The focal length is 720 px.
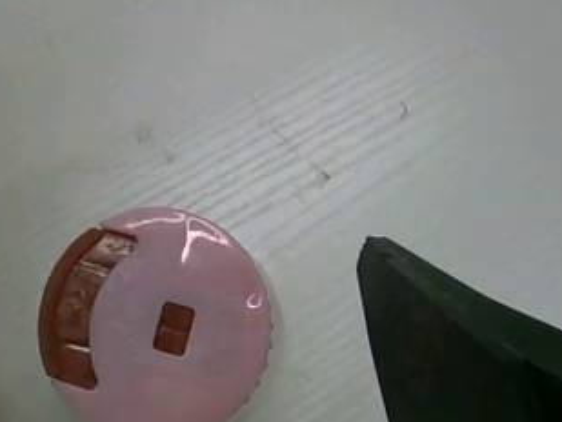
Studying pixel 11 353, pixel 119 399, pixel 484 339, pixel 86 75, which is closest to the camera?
pixel 484 339

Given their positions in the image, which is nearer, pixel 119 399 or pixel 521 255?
pixel 119 399

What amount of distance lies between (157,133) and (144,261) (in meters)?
0.124

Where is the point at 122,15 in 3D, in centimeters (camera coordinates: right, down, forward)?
(-6.1, -7.5, 26.6)

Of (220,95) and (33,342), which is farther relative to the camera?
(220,95)

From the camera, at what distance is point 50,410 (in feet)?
0.780

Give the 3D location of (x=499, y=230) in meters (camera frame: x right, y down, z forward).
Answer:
(0.075, 0.006, 0.262)

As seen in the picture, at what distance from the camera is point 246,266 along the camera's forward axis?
146 millimetres

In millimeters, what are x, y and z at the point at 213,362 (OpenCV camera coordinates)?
(-13, 29, 139)

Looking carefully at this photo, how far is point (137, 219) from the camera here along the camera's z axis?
5.75 inches

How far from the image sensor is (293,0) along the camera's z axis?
10.72 inches

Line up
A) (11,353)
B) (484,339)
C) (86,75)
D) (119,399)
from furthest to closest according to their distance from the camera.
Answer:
(86,75), (11,353), (119,399), (484,339)

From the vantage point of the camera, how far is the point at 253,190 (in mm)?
257

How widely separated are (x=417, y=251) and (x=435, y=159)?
0.034m

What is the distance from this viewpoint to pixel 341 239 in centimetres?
25.6

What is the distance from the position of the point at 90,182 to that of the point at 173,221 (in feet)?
0.385

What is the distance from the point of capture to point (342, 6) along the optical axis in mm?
273

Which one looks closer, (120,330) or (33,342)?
(120,330)

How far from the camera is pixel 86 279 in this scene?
0.140 meters

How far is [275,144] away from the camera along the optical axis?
26.1 centimetres

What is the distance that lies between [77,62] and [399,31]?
4.80 inches

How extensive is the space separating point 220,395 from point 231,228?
11.9 cm

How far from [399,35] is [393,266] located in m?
0.164
